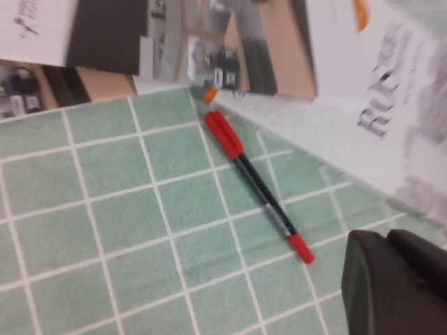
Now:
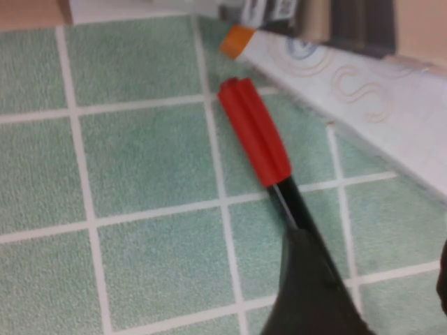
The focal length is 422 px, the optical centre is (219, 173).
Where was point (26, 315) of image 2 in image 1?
[131, 229]
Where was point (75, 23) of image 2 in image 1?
[138, 94]
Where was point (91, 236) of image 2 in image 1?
[155, 190]
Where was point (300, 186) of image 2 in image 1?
[249, 159]
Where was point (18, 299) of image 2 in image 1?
[126, 221]
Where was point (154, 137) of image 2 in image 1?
[177, 142]
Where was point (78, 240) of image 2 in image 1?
[149, 192]
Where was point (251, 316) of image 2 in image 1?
[235, 223]
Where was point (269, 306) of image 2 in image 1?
[243, 218]
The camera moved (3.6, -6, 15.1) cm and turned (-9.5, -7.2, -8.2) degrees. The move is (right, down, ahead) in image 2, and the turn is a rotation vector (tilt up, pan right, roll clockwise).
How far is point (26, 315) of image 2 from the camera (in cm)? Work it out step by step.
In image 1: (131, 229)
Lens distortion: small
With the camera's turn undone = (131, 229) rotated by (9.5, 7.2, 8.2) degrees = (184, 149)
Disparity in y = 149 − 315 = -166 px
Pixels from centre = 149 − 173 = -24 px
Depth = (focal length × move down − pixels from centre × move ahead) / disparity = (422 × (-6) − (-24) × 15.1) / (-166) = (-2532 − (-362.4)) / (-166) = -2169.6 / (-166) = 13.1 cm
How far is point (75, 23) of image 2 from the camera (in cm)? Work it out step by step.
In image 1: (138, 94)
Lens distortion: small
With the camera's turn undone = (138, 94) rotated by (9.5, 7.2, 8.2) degrees = (207, 13)
Disparity in x = 207 − 75 = 132 px
Pixels from centre = 207 − 219 = -12 px
Depth = (focal length × move right − pixels from centre × move ahead) / disparity = (422 × 3.6 − (-12) × 15.1) / 132 = (1519.2 − (-181.2)) / 132 = 1700.4 / 132 = 12.9 cm
